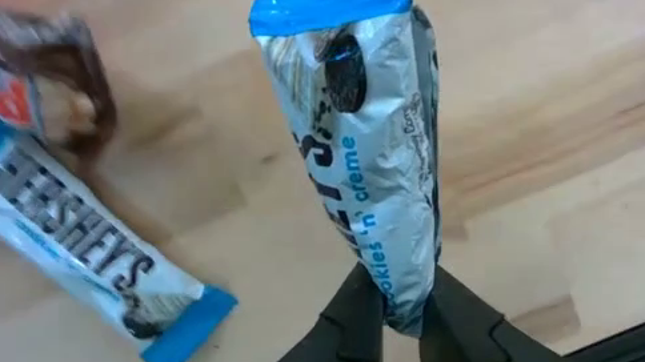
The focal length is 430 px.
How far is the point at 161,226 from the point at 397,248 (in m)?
0.093

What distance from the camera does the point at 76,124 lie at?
0.119 meters

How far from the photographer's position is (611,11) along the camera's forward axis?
12.7 centimetres

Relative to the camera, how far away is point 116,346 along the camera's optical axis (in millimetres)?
151

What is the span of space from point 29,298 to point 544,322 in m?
0.177

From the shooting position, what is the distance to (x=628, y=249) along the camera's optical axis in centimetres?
14.0

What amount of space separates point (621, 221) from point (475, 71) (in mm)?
74

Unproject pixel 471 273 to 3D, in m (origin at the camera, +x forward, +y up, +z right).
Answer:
(0.143, -0.032, 0.051)

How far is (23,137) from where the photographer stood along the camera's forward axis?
132mm

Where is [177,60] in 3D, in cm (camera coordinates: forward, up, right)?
(13.4, 3.6, -4.2)

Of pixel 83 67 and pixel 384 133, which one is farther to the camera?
pixel 83 67

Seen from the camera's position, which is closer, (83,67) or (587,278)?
(83,67)

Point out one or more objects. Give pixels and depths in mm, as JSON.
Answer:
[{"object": "blue-and-white candy", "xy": [367, 164], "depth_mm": 67}]

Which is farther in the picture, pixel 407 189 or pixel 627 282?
pixel 627 282

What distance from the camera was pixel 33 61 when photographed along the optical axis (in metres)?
0.110

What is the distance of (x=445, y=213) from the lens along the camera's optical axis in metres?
0.140

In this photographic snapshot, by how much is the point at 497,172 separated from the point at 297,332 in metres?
0.087

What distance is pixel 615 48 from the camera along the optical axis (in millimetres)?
129
